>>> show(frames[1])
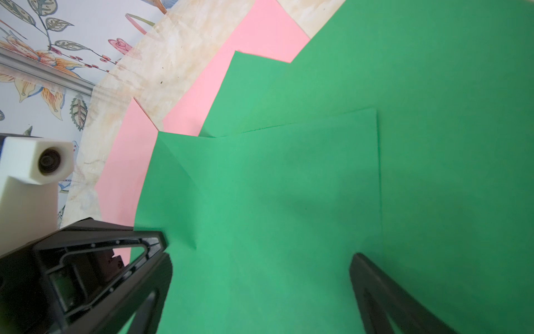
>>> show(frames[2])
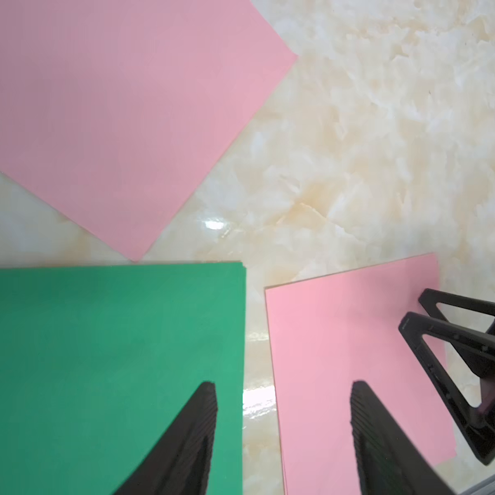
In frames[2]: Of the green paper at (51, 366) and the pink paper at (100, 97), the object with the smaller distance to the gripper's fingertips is the green paper.
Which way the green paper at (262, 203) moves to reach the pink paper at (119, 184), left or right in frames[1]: left.
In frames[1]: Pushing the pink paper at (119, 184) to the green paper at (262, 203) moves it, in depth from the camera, closer
